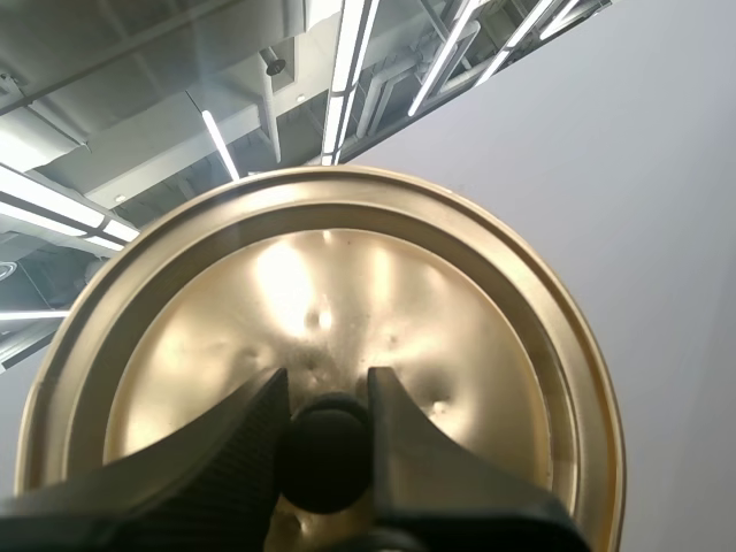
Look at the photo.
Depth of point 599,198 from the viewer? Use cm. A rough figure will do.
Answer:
about 47 cm
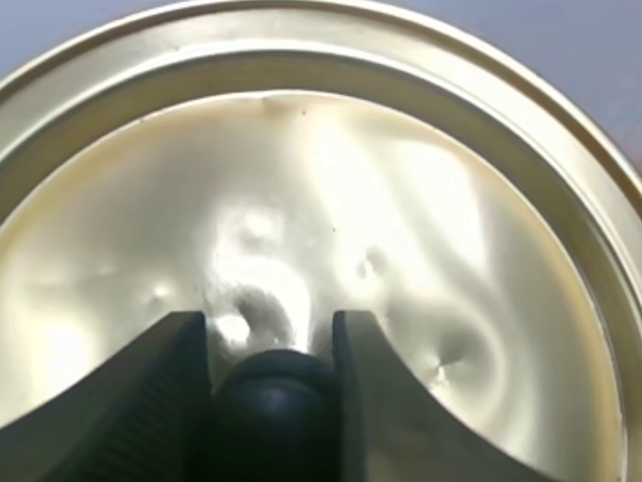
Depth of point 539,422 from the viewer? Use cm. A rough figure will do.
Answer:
about 14 cm
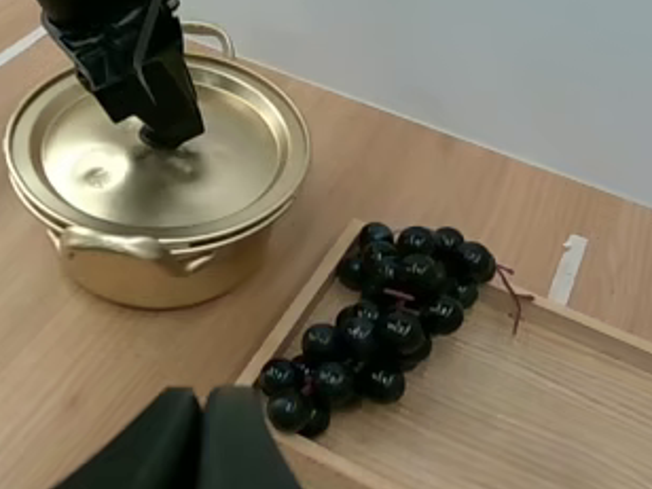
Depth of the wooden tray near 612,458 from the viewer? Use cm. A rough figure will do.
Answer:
about 43 cm
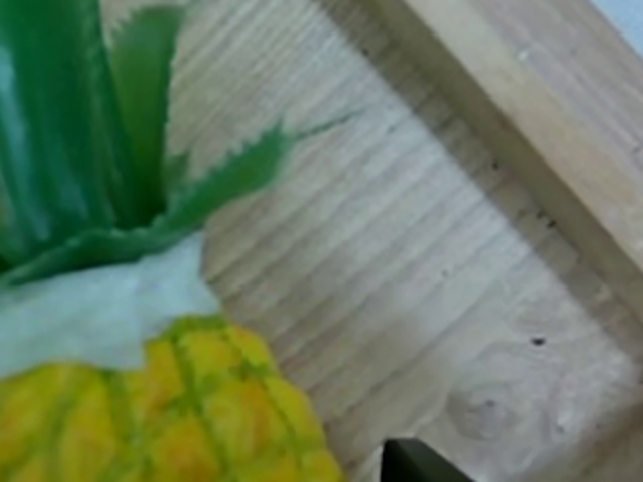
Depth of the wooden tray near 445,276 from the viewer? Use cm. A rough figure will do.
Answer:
about 14 cm
